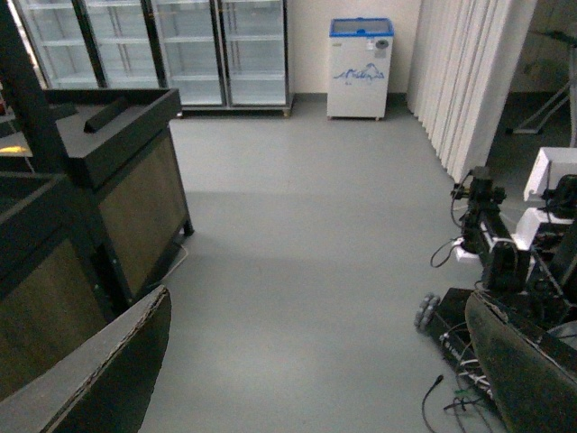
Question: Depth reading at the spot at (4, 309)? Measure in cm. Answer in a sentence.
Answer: Its depth is about 72.4 centimeters.

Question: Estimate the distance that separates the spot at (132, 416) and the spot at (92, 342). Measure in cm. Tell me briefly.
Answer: Somewhere around 2.0 centimeters.

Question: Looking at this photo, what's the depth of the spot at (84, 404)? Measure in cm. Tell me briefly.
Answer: 6.4 centimeters from the camera.

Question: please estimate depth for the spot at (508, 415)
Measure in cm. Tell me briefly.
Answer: About 8.4 centimeters.

